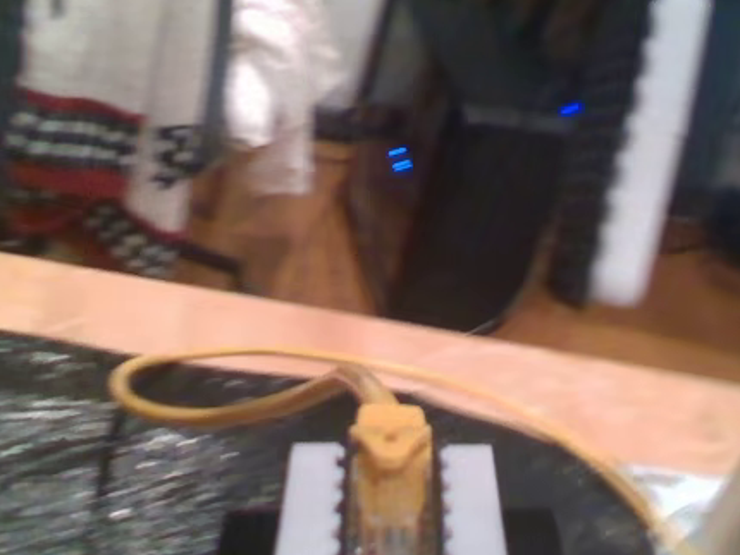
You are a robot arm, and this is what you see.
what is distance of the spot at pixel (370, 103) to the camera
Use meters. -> 2.21 m
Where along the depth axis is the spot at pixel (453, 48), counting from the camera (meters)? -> 1.92 m
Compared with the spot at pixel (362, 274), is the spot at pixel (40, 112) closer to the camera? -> yep
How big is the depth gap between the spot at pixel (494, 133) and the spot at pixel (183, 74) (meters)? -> 0.58 m
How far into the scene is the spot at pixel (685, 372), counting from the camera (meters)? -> 2.21 m
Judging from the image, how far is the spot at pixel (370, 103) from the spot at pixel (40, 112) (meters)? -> 1.21 m
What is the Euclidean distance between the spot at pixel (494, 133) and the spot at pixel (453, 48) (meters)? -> 0.27 m
